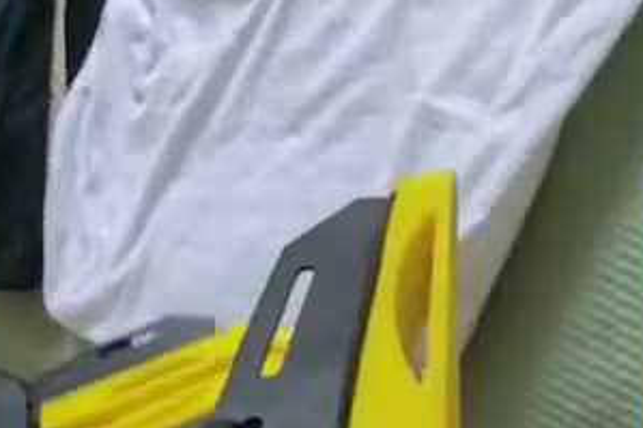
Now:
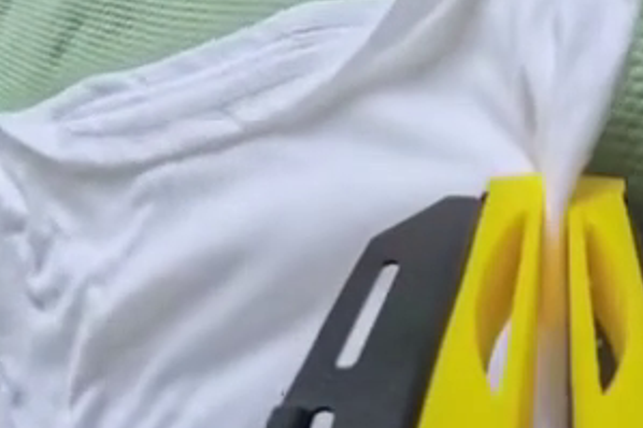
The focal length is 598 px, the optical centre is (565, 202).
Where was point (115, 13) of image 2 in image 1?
out of view
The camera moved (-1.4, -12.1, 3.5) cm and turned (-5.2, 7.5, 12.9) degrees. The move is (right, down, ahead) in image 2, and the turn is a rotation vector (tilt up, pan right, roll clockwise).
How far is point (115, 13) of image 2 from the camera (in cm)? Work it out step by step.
In image 1: out of view, so can't triangulate
Depth by eye ≈ 32.8 cm
